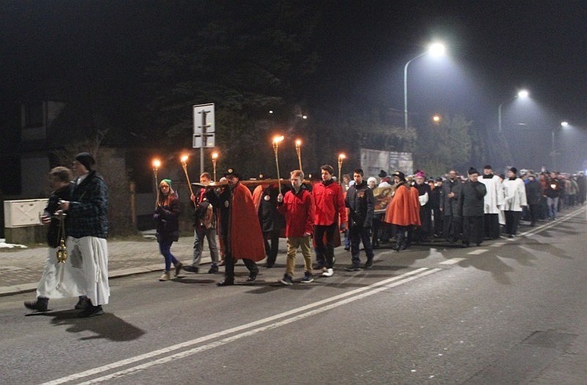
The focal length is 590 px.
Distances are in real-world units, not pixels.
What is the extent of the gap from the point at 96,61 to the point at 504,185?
1719 cm

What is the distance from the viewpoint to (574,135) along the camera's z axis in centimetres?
7931

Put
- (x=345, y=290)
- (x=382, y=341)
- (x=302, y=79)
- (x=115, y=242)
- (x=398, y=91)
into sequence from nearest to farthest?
(x=382, y=341), (x=345, y=290), (x=115, y=242), (x=302, y=79), (x=398, y=91)

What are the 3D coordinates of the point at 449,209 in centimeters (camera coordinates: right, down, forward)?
(415, 45, 1559)

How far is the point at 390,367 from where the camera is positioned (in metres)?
5.19

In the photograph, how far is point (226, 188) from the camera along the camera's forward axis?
9523 mm

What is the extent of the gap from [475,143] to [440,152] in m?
8.95

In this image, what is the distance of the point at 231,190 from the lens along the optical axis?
31.1ft

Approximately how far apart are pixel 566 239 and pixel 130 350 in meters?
13.2

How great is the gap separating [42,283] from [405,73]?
2263 centimetres

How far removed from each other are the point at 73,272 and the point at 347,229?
19.0 ft

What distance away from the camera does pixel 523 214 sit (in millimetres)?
22219

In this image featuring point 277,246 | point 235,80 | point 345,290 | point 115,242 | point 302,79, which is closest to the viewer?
point 345,290

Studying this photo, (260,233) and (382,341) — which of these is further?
(260,233)

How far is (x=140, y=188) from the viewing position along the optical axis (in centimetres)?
2356

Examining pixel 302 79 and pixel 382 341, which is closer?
pixel 382 341

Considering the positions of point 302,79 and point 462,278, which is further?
point 302,79

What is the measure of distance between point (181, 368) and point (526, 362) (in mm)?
3100

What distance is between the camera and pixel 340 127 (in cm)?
2975

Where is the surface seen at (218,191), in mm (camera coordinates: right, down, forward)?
(-1222, -19, 9594)

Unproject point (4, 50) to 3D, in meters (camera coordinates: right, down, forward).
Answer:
(-11.85, -5.82, 24.05)

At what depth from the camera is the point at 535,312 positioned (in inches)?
283

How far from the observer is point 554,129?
189 feet
